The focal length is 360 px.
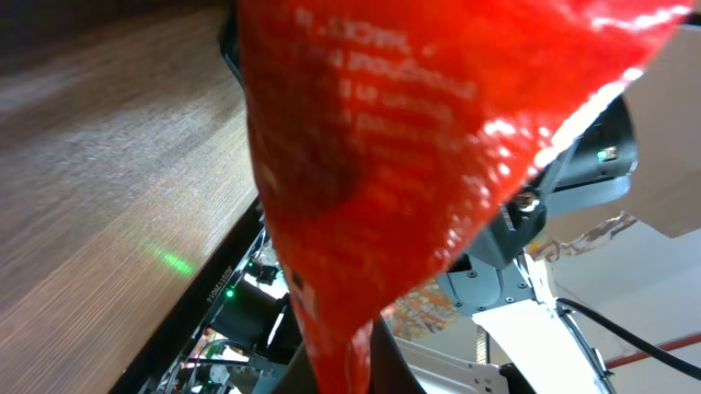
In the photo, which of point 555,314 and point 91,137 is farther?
point 555,314

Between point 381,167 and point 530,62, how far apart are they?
3.3cm

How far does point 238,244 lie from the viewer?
0.41m

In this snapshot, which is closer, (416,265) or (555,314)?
(416,265)

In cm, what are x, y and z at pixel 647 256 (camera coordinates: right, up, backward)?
(193.0, -38.4, -228.8)

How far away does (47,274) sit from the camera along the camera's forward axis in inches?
3.32

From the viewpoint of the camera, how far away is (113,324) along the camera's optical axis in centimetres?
16.8

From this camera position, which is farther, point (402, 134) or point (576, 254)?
point (576, 254)

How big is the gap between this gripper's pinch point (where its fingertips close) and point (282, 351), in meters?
0.30

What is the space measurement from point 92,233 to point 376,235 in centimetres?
7.9

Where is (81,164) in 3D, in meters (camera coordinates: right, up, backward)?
(-0.055, 0.007, -0.072)

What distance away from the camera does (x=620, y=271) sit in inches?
93.34

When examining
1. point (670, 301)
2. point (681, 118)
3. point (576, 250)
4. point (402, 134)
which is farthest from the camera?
point (576, 250)

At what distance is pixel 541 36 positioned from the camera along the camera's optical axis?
62 mm

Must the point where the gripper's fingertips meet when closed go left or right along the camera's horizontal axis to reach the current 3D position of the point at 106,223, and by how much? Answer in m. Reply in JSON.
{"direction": "left", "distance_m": 0.067}

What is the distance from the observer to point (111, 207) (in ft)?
0.31

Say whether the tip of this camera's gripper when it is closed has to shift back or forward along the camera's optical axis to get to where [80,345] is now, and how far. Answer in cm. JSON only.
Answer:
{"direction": "forward", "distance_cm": 4.5}

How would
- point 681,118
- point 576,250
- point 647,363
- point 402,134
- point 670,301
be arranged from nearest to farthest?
point 402,134
point 681,118
point 647,363
point 670,301
point 576,250

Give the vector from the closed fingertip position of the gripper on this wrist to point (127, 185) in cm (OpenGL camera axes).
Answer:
(-6.0, 3.7, -0.2)

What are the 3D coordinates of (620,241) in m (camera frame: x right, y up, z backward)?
(1.867, -0.303, -2.442)

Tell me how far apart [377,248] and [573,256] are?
309.9 centimetres

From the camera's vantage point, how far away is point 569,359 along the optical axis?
0.30 m

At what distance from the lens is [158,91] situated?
3.25 inches

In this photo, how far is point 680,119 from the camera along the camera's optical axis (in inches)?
23.72

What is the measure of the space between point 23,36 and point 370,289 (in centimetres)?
6.3

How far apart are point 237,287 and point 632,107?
70.1cm
